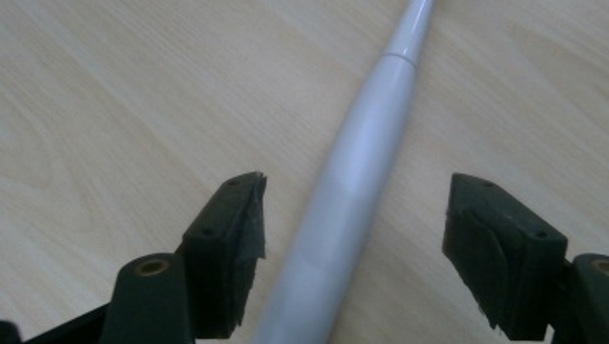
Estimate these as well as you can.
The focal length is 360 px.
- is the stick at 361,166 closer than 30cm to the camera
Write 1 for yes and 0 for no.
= 1
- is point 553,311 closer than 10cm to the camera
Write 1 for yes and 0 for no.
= 1
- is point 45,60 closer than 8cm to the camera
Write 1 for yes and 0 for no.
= 0
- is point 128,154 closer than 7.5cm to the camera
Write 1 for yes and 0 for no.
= 0
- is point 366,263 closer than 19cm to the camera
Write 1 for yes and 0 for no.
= 1
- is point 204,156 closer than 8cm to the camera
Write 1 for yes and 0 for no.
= 0
